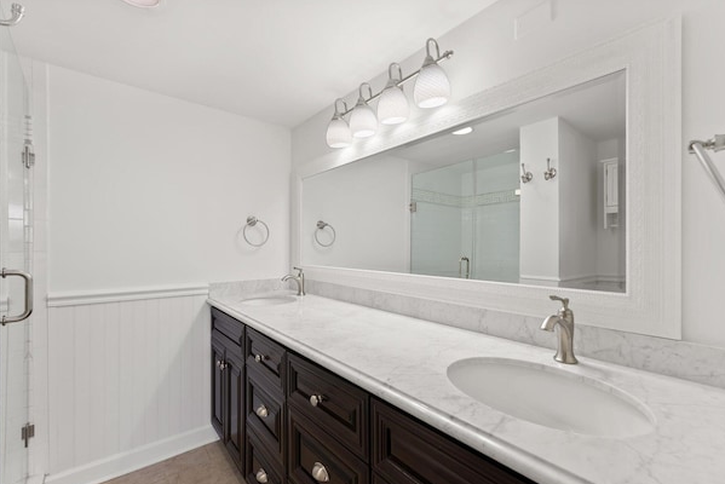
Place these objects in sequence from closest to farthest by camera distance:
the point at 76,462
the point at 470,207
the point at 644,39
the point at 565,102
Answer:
the point at 644,39, the point at 565,102, the point at 470,207, the point at 76,462

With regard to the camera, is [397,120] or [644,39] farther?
[397,120]

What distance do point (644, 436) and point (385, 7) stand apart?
158 cm

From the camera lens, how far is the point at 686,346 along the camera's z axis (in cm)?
89

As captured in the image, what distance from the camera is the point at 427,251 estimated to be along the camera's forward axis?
1.65m

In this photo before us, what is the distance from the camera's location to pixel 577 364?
0.99 metres

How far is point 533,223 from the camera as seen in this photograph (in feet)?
4.03

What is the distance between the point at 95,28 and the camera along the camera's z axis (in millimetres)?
1519

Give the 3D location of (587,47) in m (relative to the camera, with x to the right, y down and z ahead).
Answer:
(0.71, -0.61, 1.08)

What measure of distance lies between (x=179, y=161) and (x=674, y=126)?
94.5 inches

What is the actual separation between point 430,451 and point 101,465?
6.87 ft

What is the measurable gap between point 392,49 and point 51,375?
2.42m

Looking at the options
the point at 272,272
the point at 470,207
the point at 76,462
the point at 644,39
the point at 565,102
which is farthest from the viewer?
the point at 272,272

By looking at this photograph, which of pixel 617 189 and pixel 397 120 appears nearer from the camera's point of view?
pixel 617 189

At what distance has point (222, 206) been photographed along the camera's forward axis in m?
2.34

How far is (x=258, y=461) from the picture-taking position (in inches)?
60.6

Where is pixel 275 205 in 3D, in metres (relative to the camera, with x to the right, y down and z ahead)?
(-0.68, -0.28, 2.62)

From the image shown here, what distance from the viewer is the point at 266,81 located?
1.99 meters

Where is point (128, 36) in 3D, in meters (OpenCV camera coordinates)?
(-1.09, -0.95, 1.58)

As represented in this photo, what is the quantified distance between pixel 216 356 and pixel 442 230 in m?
1.62

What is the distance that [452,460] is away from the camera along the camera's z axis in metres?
0.68

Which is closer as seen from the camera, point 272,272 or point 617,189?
point 617,189

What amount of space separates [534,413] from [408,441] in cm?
44
